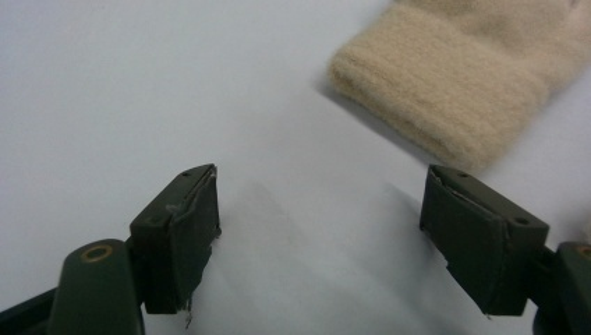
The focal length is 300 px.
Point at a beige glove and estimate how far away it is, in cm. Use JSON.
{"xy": [448, 105], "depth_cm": 11.2}
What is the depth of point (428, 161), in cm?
12.2
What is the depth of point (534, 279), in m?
0.062
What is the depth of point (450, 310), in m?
0.098
